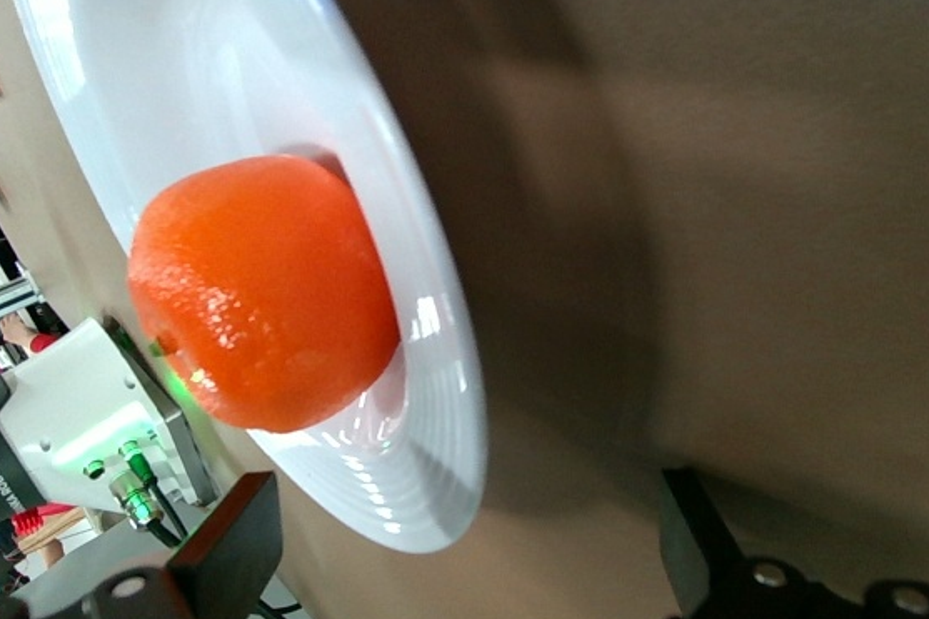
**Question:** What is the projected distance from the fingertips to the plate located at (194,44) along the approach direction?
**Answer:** 0.043 m

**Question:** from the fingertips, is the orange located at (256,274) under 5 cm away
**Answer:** No

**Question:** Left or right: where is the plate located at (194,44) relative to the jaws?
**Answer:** Left

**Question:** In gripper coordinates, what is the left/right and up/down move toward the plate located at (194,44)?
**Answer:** 0.085 m left and 0.115 m up

